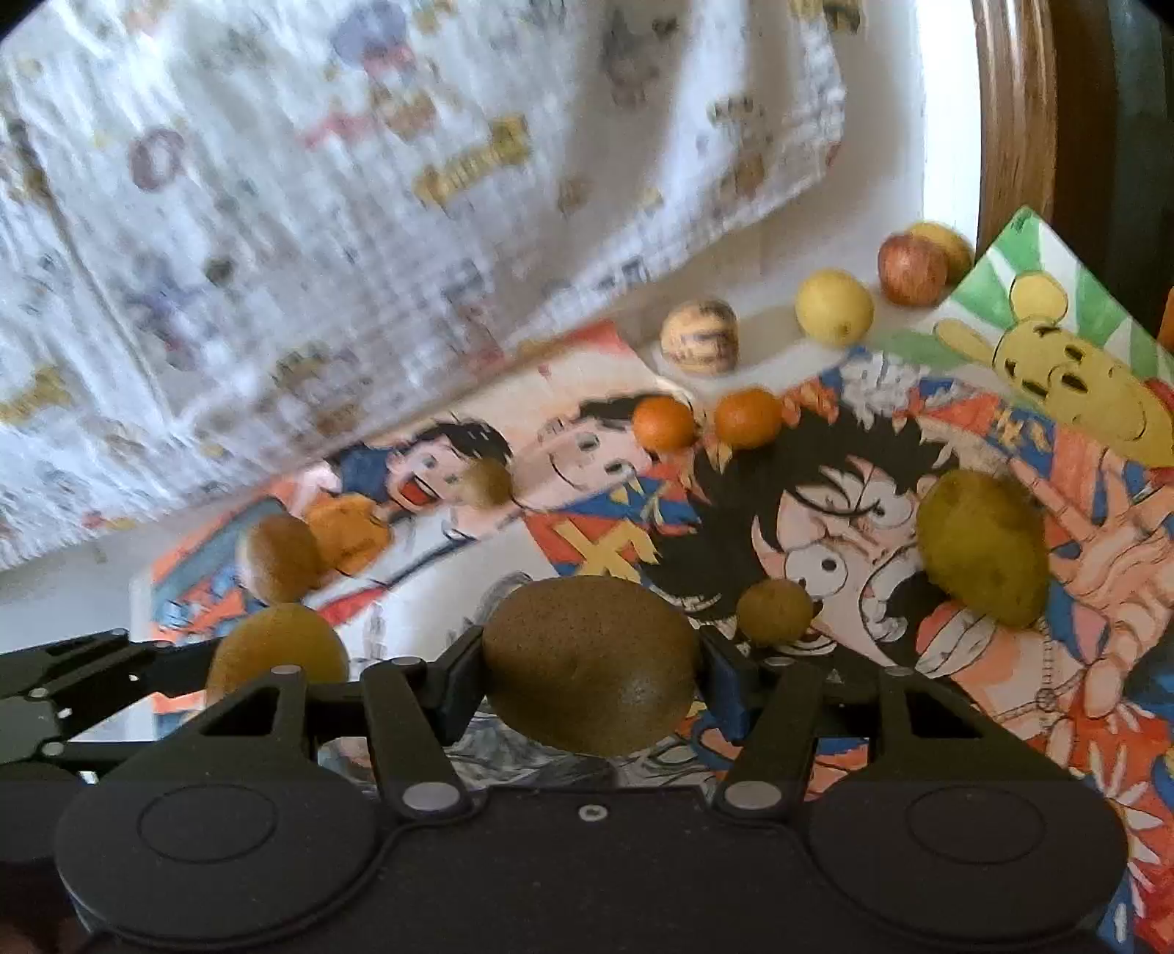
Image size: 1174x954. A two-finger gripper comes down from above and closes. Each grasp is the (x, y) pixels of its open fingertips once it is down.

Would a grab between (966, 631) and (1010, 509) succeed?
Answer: Yes

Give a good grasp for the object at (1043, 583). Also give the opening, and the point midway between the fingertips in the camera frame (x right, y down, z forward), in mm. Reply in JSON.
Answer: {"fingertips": [[896, 528], [1062, 584]], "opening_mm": 84, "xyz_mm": [163, 21, 187]}

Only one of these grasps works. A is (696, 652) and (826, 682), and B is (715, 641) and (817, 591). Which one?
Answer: B

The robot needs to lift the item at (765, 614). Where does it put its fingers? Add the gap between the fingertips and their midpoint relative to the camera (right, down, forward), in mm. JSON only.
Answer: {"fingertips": [[762, 684], [779, 567]], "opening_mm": 57, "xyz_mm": [72, 46, 209]}

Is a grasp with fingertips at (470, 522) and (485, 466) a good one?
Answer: Yes

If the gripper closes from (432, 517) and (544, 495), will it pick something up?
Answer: No

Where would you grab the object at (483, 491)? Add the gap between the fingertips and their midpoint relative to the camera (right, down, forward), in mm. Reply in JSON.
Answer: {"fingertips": [[450, 516], [522, 467]], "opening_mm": 50, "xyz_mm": [-58, -8, 297]}

